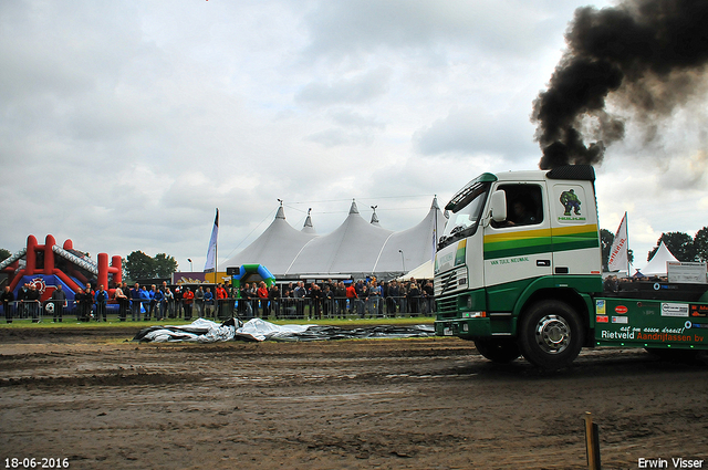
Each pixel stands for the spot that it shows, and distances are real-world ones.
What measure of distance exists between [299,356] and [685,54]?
11.0m

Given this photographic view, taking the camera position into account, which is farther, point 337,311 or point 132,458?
point 337,311

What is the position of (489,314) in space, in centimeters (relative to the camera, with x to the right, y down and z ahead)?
(196, 115, 720)

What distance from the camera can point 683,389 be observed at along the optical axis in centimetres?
646

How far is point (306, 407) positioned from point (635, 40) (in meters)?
11.5

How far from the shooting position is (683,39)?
11297 millimetres

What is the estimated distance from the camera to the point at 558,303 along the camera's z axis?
732cm

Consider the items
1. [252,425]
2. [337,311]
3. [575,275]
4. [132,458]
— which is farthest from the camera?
[337,311]

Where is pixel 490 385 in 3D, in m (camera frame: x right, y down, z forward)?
(1.83, 2.02, 6.68)

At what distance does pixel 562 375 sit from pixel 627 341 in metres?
1.14

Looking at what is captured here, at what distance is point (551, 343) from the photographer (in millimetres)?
7152

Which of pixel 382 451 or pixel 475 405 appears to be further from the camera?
pixel 475 405

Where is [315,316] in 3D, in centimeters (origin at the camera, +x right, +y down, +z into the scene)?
(-164, 352, 2142)

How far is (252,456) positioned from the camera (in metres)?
3.91

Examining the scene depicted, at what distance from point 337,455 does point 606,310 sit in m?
5.24

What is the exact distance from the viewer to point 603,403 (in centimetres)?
568

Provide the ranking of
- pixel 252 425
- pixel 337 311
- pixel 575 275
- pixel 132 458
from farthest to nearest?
pixel 337 311, pixel 575 275, pixel 252 425, pixel 132 458

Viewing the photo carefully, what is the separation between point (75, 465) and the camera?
3.74 meters

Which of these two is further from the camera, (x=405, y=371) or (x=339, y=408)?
(x=405, y=371)

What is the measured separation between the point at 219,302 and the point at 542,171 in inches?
659

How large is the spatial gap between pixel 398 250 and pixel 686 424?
34280mm

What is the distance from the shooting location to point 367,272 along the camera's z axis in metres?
38.2

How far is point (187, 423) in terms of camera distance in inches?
191
